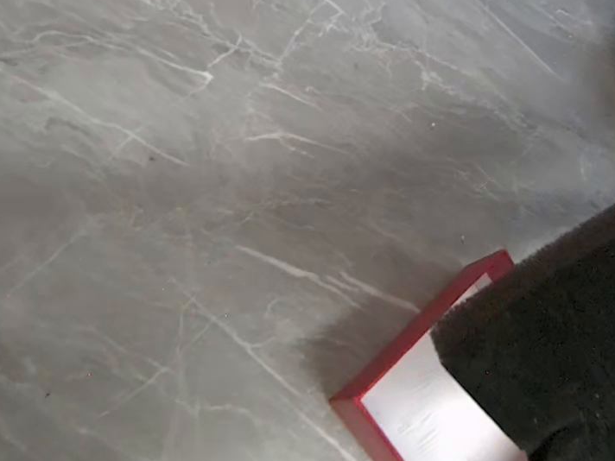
Query: In terms of depth, which comes first from the camera: the point at (323, 129) or the point at (135, 346)?
Result: The point at (135, 346) sits closer.
Query: Camera distance of the point at (242, 194)?
Result: Estimated at 9.3 in.
Query: Which is farther out, the point at (87, 114) or the point at (438, 116)?
Result: Farther: the point at (438, 116)
Query: Give me the range from the camera to the point at (175, 145).
Result: 9.3 in, roughly.
Query: If I'm looking through this camera, how far away is the point at (202, 78)?
Result: Around 9.6 in.
